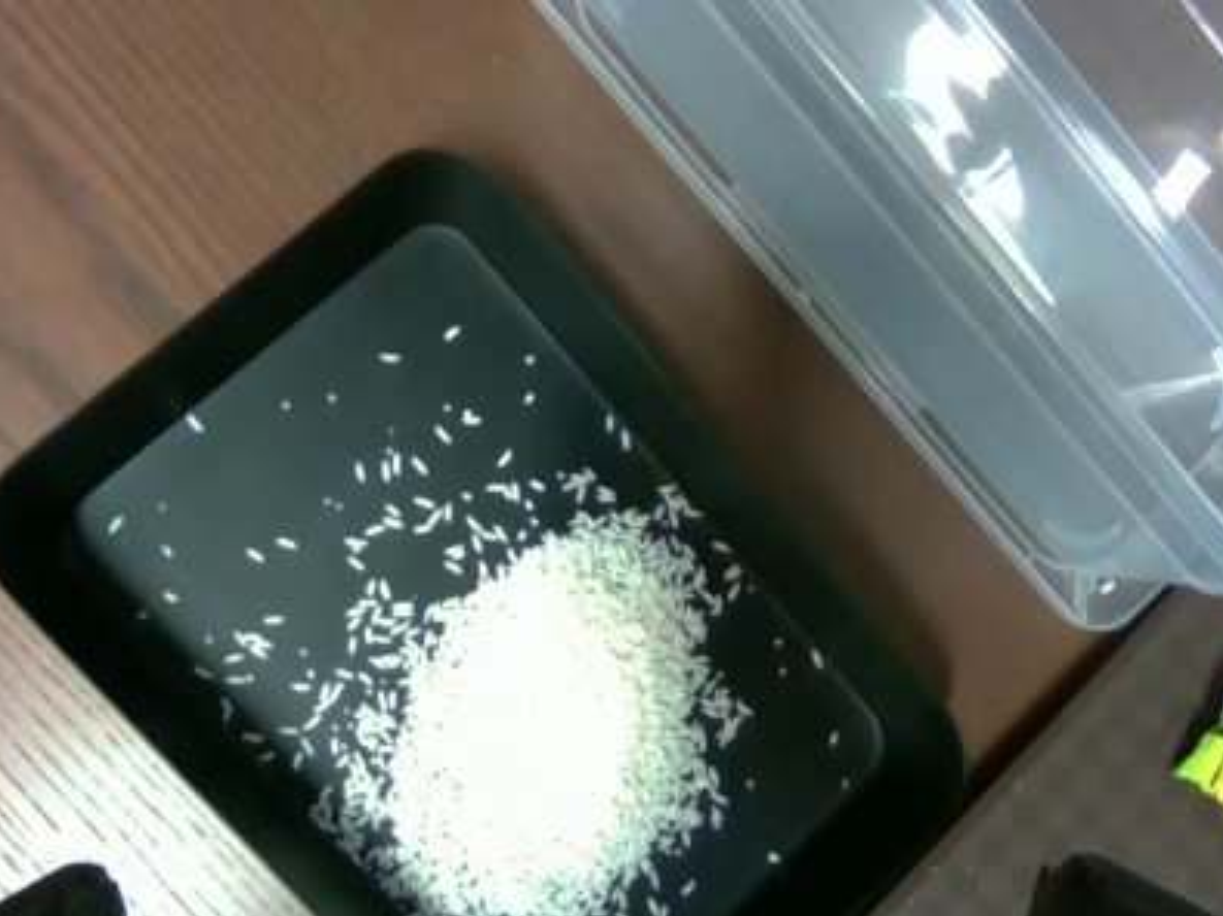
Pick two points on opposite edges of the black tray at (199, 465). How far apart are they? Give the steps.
Physical size ≈ 20.0 cm
Opposite edges: (267, 859), (710, 439)
Size in the image = sqrt((710 - 267)^2 + (859 - 439)^2) = 610 px
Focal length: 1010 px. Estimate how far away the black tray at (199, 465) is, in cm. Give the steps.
Depth = focal length * physical size / size in the image = 1010 * 20.0 / 610 = 33.1 cm
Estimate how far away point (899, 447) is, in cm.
36.6
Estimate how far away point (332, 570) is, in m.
0.331
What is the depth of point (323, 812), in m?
0.330
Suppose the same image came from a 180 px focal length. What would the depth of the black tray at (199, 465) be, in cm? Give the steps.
Depth = focal length * physical size / size in the image = 180 * 20.0 / 610 = 5.9 cm
